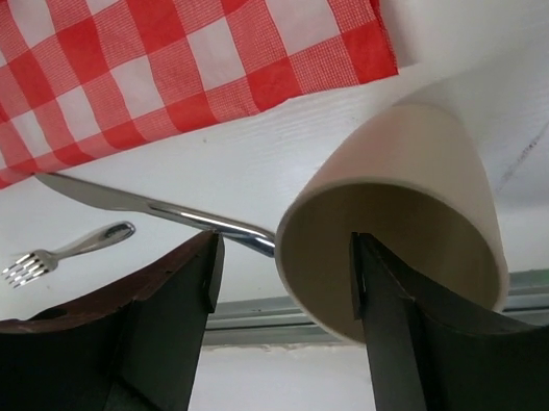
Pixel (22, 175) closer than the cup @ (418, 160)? no
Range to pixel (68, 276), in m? 0.429 metres
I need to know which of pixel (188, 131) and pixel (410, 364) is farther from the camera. pixel (188, 131)
